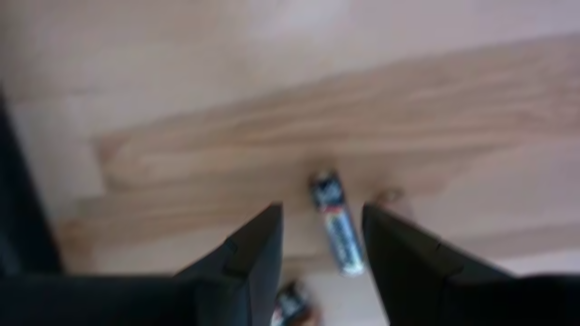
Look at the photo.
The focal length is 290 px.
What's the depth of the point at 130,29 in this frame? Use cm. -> 12.3
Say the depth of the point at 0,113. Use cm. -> 13.1
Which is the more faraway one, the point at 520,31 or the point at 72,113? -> point at 72,113
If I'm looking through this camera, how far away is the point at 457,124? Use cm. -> 12.4
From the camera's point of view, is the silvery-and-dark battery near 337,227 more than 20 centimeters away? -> No
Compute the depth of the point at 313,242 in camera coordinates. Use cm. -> 14.6
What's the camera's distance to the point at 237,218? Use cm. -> 14.5
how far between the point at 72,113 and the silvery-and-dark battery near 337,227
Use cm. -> 13.3
